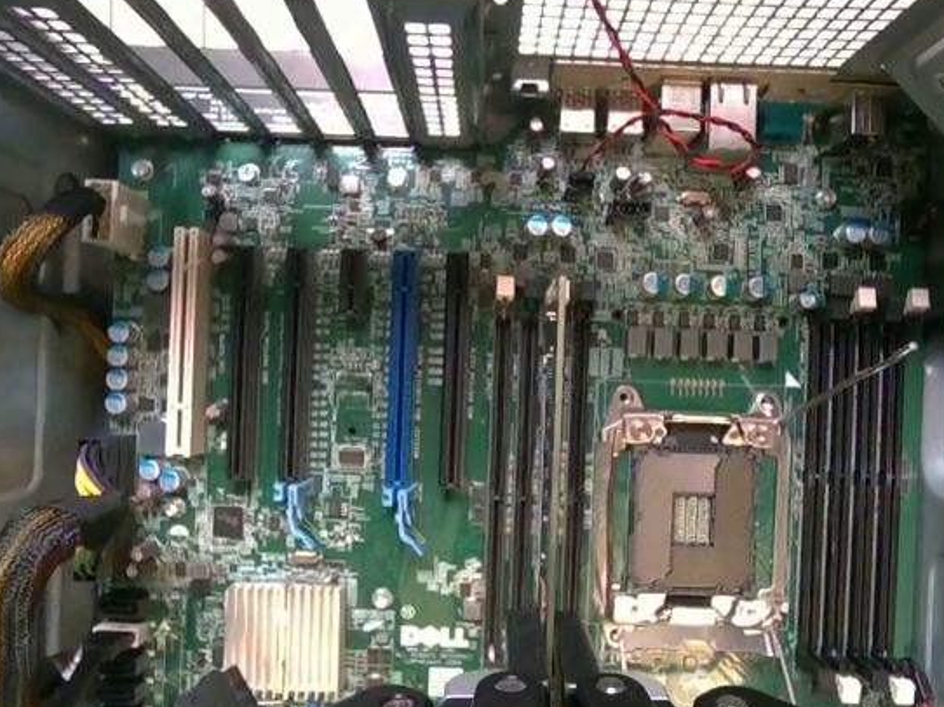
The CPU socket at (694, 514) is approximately 7.8 cm in width.
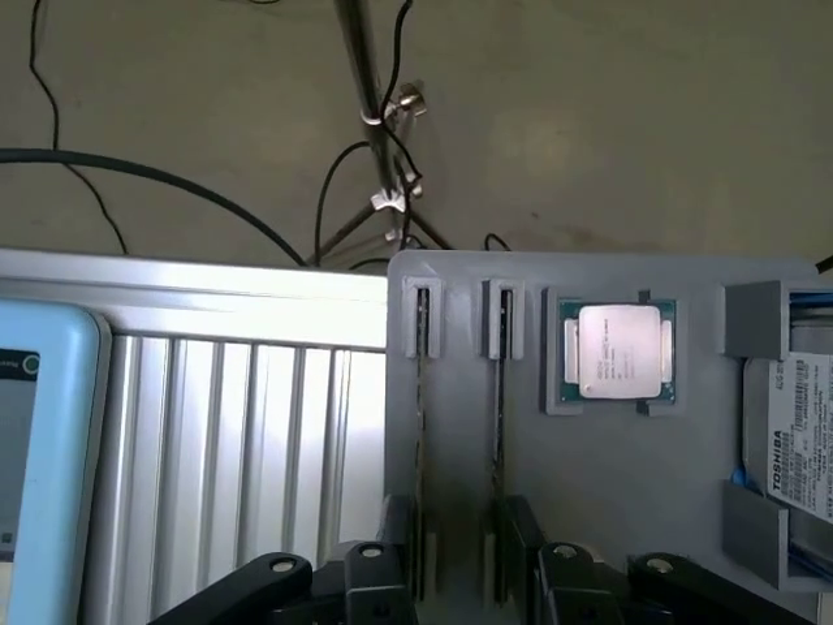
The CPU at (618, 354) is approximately 5.0 cm in width.
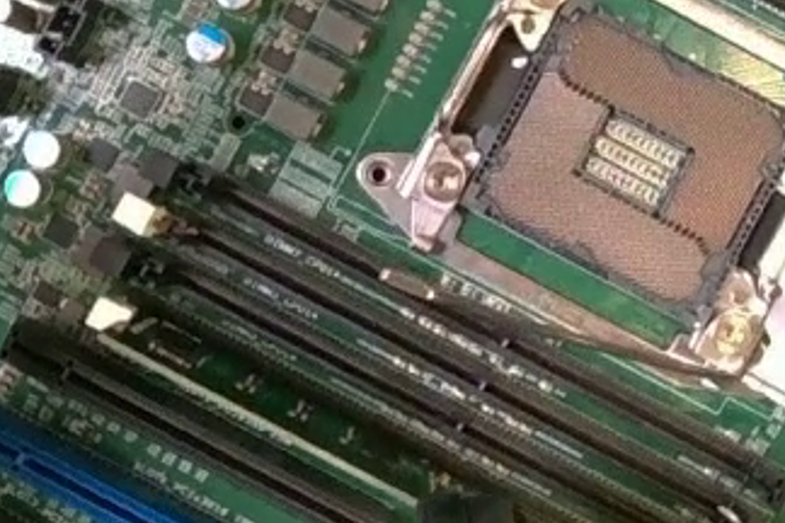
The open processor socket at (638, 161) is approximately 5.9 cm in width.
